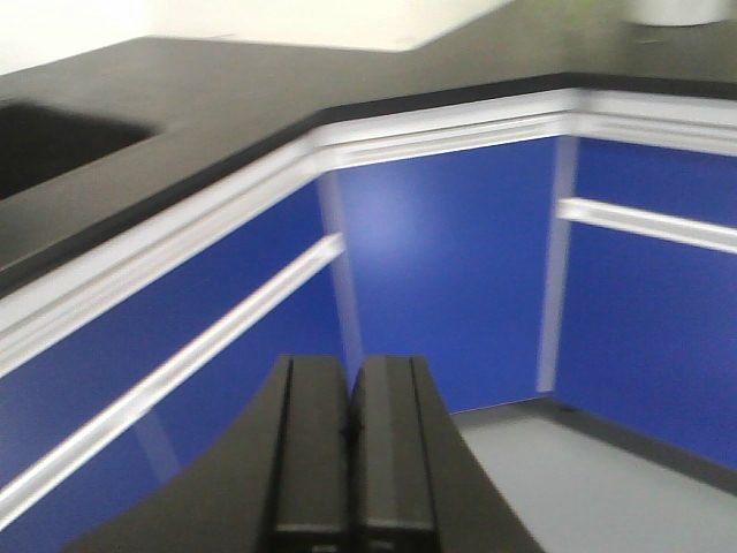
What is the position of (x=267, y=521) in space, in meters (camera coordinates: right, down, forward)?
(-0.011, 0.034, 0.072)

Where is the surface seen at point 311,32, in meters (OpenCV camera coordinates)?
(-0.088, -0.442, 1.151)

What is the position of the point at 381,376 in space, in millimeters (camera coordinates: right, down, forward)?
(5, 24, 108)

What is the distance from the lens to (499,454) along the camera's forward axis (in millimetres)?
1289

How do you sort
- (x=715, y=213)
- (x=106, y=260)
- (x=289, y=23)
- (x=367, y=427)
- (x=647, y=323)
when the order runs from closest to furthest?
(x=367, y=427), (x=106, y=260), (x=715, y=213), (x=647, y=323), (x=289, y=23)

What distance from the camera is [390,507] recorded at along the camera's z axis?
0.076 metres

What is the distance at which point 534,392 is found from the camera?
1.151 meters

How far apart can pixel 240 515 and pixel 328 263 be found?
2.701 feet

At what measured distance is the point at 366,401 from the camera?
101 mm

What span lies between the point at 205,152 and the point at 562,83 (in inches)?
19.80

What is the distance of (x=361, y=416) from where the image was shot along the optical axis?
98mm

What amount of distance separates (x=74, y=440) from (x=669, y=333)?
834 millimetres

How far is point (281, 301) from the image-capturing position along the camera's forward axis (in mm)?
828

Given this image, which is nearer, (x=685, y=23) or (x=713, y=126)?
(x=713, y=126)

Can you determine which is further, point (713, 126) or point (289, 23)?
point (289, 23)

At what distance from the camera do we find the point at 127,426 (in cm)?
69.2

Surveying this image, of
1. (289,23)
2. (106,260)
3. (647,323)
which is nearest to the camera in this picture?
(106,260)

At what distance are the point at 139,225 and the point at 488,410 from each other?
1.031 m

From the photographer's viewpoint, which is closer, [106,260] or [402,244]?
[106,260]

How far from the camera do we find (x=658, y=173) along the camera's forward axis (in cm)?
80.2

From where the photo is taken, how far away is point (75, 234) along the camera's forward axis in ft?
1.794

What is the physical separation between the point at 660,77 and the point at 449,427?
0.800 m

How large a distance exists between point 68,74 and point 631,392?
1258mm
